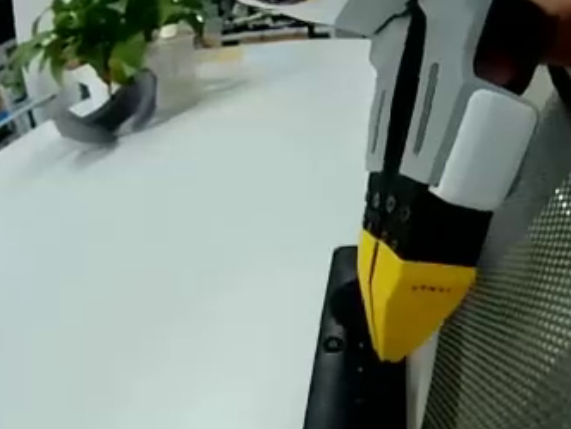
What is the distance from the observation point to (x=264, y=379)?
149 millimetres

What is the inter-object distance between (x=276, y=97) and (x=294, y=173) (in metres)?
0.277

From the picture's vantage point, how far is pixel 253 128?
0.428 m

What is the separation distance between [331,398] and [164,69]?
0.562 m

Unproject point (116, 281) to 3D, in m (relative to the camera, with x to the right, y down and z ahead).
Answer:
(-0.116, 0.040, 0.223)

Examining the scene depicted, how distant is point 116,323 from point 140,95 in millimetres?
430

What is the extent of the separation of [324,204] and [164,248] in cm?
11.9

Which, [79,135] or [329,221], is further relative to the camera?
[79,135]

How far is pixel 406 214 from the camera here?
9.3cm

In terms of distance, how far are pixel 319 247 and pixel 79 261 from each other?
0.614ft

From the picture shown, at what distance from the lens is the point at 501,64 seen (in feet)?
0.253

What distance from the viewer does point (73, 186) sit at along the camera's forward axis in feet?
1.258

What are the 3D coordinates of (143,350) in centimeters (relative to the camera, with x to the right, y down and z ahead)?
(-7.7, 6.7, 17.2)

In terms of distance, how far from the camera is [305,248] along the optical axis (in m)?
0.223

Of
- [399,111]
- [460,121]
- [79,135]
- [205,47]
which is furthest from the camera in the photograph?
[205,47]

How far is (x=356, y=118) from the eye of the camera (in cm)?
42.1

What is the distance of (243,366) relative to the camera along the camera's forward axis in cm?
15.7

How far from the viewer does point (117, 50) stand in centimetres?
49.0

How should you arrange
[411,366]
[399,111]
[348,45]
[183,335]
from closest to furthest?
[399,111] → [411,366] → [183,335] → [348,45]

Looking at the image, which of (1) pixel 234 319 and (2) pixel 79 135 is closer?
(1) pixel 234 319

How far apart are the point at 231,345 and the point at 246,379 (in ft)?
0.073

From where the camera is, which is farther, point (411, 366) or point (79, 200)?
point (79, 200)

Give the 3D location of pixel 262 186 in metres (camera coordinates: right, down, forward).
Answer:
(-0.019, -0.023, 0.299)
